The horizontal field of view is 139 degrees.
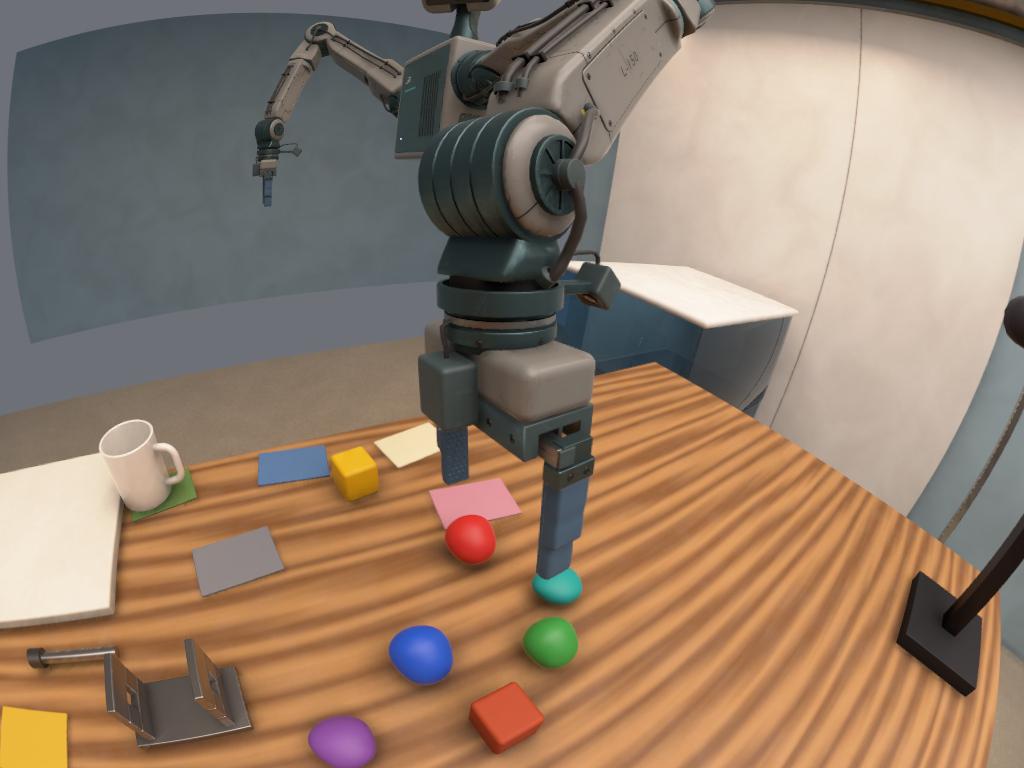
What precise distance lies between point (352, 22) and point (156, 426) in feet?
11.96

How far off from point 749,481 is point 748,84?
2.05m

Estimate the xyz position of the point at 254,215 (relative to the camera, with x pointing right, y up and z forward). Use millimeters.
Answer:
(-2287, 1497, 3075)

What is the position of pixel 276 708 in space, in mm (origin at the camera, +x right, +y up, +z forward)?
(-219, -301, 268)

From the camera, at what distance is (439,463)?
64.1cm

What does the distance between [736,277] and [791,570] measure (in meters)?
1.80

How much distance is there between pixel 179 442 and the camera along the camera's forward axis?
5.172 ft

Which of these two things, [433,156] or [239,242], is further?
[239,242]

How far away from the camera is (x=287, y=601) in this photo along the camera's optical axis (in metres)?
0.38

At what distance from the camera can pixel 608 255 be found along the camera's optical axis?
2601 millimetres

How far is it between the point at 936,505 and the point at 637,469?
186.9 centimetres

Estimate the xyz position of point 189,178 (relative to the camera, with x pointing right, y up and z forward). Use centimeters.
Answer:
(-273.5, 174.2, 255.7)

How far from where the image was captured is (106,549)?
1.076 feet

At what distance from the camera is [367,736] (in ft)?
0.82

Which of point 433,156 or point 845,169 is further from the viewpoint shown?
point 845,169

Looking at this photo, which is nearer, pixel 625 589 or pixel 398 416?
pixel 625 589

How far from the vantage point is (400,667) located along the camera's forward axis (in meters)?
0.31

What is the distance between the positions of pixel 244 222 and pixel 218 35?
1782 millimetres

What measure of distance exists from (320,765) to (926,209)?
228.9 cm

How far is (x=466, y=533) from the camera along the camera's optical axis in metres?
0.46

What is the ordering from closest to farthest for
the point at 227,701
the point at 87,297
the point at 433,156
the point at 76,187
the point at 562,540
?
the point at 433,156 → the point at 562,540 → the point at 227,701 → the point at 76,187 → the point at 87,297

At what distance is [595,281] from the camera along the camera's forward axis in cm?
26.9

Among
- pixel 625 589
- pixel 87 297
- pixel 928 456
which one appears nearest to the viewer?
pixel 625 589
